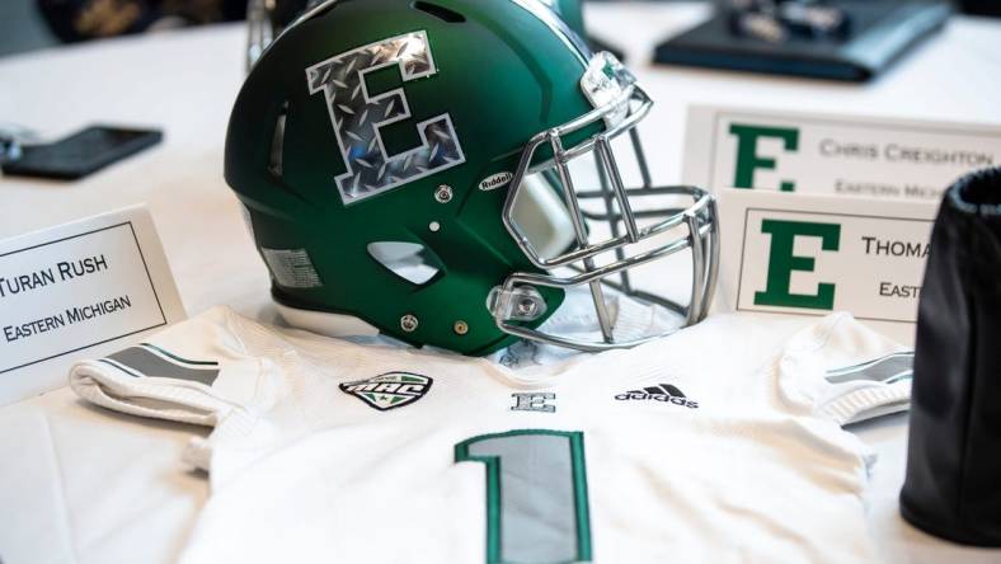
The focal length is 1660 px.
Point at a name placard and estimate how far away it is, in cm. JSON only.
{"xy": [826, 257], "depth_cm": 118.0}
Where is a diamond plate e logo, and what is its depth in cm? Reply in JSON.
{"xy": [381, 113], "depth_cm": 109.0}
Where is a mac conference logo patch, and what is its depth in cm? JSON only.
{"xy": [389, 389], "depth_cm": 109.8}
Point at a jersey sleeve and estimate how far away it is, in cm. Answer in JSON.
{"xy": [179, 376], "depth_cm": 109.8}
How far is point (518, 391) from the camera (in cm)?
108.8
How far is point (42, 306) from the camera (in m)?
1.138
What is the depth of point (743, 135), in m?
1.372
